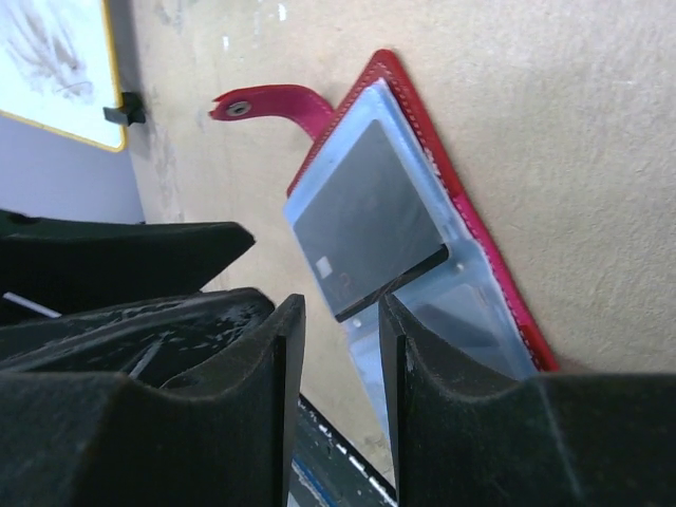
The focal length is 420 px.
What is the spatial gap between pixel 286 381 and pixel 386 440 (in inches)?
5.44

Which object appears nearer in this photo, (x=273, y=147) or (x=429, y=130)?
(x=429, y=130)

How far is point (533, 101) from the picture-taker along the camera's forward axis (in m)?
0.106

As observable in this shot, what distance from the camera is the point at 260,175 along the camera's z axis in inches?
9.91

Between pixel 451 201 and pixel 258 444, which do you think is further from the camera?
pixel 451 201

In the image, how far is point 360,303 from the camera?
0.179 metres

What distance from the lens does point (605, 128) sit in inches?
3.69

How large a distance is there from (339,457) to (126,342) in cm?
17.9

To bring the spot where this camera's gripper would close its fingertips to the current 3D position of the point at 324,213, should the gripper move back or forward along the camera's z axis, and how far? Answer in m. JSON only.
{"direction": "forward", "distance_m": 0.034}

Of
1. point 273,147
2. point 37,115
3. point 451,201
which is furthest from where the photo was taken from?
point 37,115

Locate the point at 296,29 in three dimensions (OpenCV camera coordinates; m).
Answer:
(-0.022, -0.102, 0.183)

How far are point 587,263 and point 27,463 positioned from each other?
4.50 inches

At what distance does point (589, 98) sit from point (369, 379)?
0.140m

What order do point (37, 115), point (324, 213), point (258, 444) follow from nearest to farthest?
point (258, 444) → point (324, 213) → point (37, 115)

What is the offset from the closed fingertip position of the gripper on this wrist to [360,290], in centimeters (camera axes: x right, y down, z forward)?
(0.8, -0.2, 2.6)

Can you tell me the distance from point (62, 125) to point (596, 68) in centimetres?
54.6

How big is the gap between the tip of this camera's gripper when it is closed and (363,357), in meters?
0.050

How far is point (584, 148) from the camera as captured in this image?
0.098 metres

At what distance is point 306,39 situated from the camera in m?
0.178

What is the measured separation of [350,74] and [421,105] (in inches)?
1.61

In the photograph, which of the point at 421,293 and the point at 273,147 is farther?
the point at 273,147

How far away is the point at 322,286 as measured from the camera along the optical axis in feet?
0.661

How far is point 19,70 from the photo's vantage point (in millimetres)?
446

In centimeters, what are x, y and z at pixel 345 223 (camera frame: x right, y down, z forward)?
(0.0, -1.5, 17.2)

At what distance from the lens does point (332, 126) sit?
0.165 metres

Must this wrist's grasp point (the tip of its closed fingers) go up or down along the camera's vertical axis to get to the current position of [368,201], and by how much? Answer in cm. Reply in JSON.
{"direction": "up", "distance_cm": 3.7}

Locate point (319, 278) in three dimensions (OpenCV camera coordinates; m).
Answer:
(-0.012, 0.009, 0.202)
